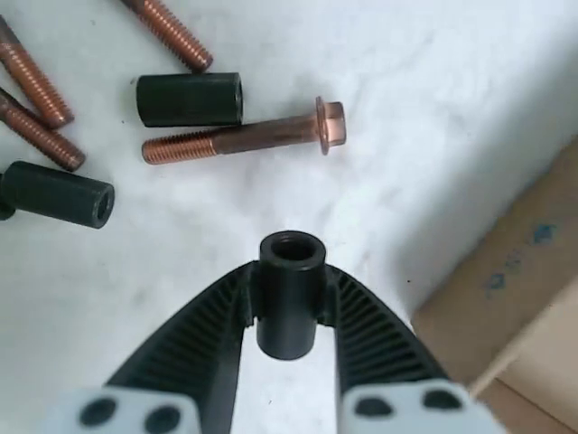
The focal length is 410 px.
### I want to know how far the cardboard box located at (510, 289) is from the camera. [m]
0.135 m.

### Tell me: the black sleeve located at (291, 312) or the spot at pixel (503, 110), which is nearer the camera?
The black sleeve located at (291, 312).

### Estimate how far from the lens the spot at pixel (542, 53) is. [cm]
14.0 cm.

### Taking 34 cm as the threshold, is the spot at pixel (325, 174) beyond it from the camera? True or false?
False.

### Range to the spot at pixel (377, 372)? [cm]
8.6 cm.

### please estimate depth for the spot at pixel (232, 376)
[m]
0.102 m.

